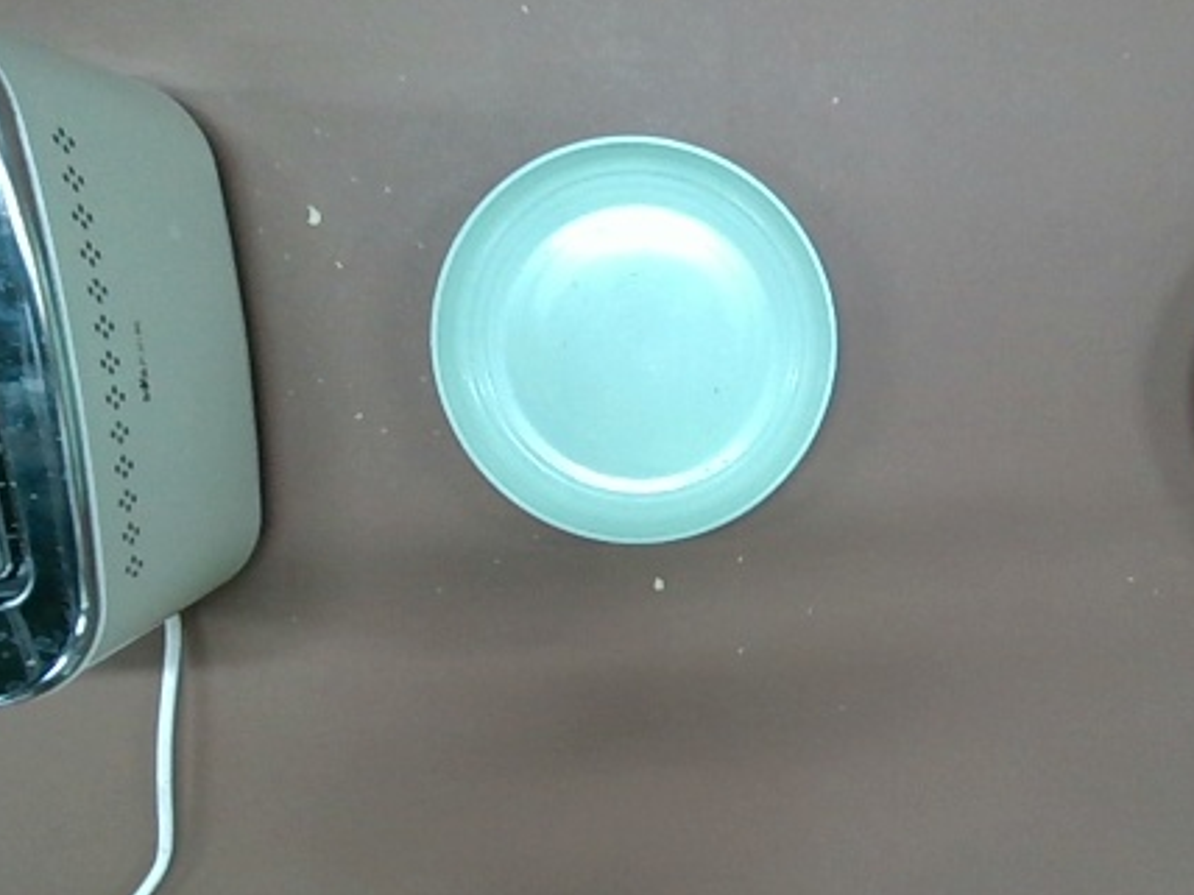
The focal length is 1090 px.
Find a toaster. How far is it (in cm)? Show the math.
Pixel: (46, 388)
Edges: (48, 51), (48, 690)
Size in pixels = 690 - 51 = 639 px
Physical size ≈ 23.5 cm
Distance = focal length * physical size / size in pixels = 1090 * 23.5 / 639 = 40.1 cm
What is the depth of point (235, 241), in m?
0.533
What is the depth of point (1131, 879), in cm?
63.8
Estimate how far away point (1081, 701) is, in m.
0.611
